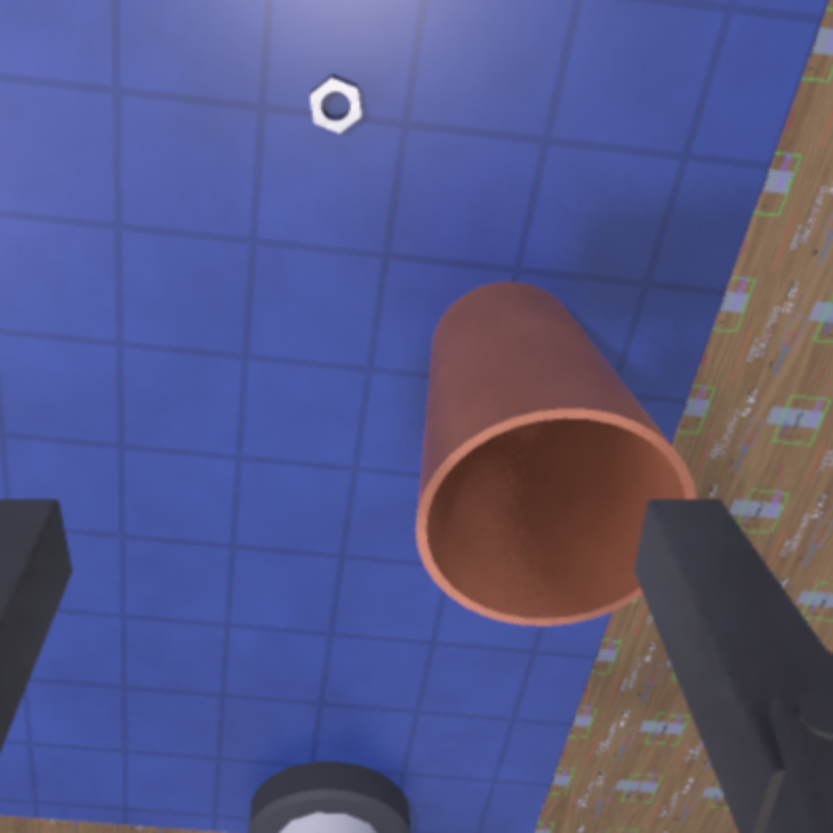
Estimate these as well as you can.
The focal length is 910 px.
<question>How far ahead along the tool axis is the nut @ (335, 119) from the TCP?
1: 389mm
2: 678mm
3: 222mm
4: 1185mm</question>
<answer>3</answer>
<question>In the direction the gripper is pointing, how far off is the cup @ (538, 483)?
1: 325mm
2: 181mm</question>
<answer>2</answer>
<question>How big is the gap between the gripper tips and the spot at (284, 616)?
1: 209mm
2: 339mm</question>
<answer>2</answer>
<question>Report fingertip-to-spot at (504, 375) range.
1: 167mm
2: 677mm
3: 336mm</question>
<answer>1</answer>
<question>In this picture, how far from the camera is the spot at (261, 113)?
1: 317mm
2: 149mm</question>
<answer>1</answer>
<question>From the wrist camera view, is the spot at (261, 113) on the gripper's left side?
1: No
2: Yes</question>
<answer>2</answer>
